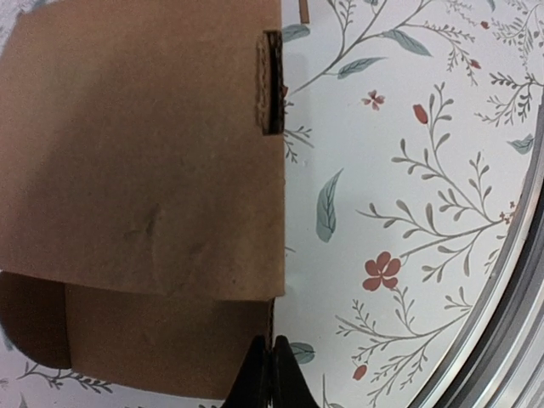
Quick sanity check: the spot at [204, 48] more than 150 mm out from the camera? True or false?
False
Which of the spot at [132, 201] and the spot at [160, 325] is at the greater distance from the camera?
The spot at [160, 325]
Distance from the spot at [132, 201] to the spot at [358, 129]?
103 mm
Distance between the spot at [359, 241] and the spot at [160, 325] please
97 mm
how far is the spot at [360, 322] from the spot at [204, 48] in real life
122 mm
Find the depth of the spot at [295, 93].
129 mm
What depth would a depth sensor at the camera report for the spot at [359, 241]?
122 mm
